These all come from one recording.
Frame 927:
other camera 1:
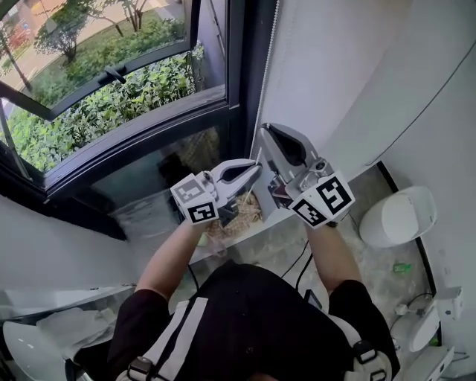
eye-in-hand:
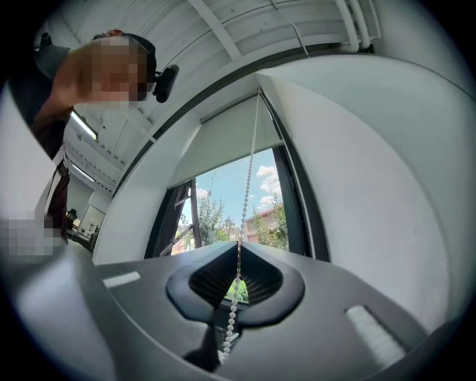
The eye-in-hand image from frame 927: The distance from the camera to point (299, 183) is 28.2 cm.
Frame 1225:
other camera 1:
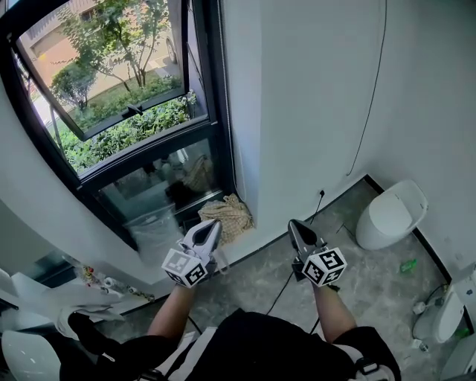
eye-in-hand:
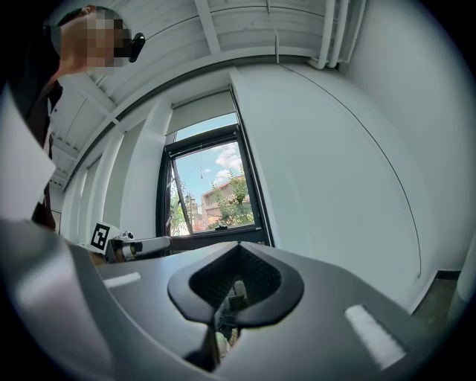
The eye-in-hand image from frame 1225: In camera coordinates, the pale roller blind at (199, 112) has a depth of 94.2 cm.
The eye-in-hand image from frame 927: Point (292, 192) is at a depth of 32.1 cm.
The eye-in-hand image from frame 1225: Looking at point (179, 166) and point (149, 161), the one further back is point (179, 166).
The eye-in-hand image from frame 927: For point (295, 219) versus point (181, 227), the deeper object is point (181, 227).
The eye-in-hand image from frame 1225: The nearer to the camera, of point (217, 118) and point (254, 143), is point (254, 143).
